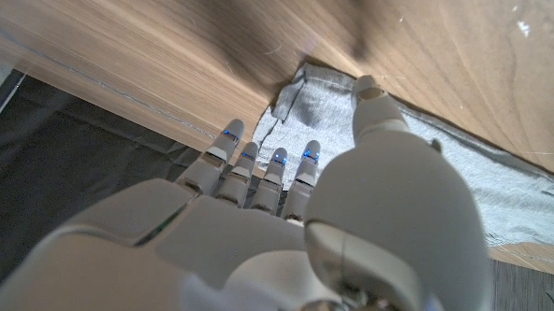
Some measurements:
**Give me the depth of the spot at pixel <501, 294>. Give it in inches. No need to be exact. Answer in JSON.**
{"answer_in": 52}

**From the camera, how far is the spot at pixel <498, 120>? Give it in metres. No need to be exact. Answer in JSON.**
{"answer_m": 0.16}

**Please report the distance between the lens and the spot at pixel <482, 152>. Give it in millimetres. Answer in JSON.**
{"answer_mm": 185}

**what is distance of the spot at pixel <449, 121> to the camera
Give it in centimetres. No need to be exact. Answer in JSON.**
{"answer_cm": 17}

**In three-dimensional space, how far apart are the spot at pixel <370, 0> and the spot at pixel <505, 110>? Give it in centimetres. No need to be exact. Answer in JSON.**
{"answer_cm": 13}

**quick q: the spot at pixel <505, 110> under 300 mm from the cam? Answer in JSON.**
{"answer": true}

